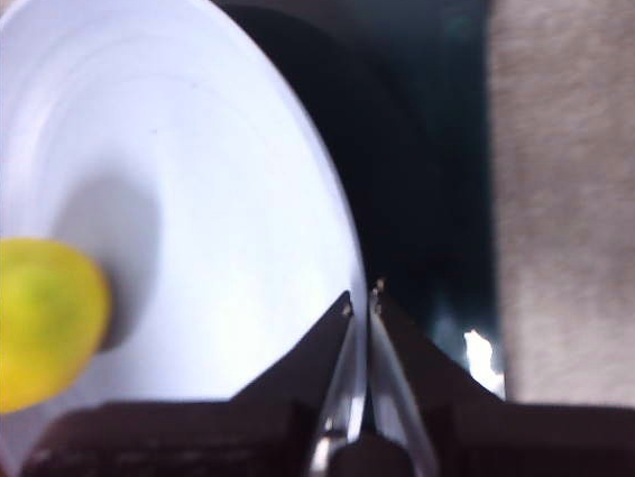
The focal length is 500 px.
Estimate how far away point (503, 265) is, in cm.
14.1
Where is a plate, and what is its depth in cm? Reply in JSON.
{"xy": [199, 163], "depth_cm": 17.0}
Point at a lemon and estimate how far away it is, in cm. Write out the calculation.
Pixel: (40, 321)
Opposite edges: (53, 240), (53, 395)
Size in pixels = 395 - 240 = 155 px
Real size ≈ 5.1 cm
Distance = focal length · real size / size in pixels = 500 · 5.1 / 155 = 16.5 cm
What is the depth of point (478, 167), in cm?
13.6
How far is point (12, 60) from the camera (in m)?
0.173
